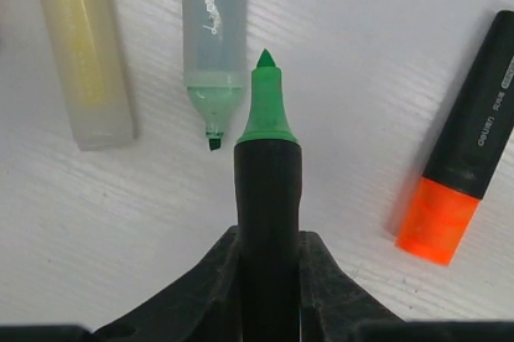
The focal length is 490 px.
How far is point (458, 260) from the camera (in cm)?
21.9
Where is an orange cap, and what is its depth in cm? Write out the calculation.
Location: (439, 221)
Edges: (422, 256), (451, 188)
Apparent span = sqrt((451 - 422)^2 + (256 - 188)^2) = 74 px
Real span: about 3.1 cm
Depth = focal length * real span / apparent span = 490 * 3.1 / 74 = 20.5 cm
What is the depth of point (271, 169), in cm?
11.7
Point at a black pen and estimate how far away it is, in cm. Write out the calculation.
Location: (269, 293)
Edges: (239, 260), (299, 260)
Apparent span = 299 - 239 = 60 px
Real span: about 1.5 cm
Depth = focal length * real span / apparent span = 490 * 1.5 / 60 = 12.2 cm
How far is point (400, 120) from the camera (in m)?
0.203
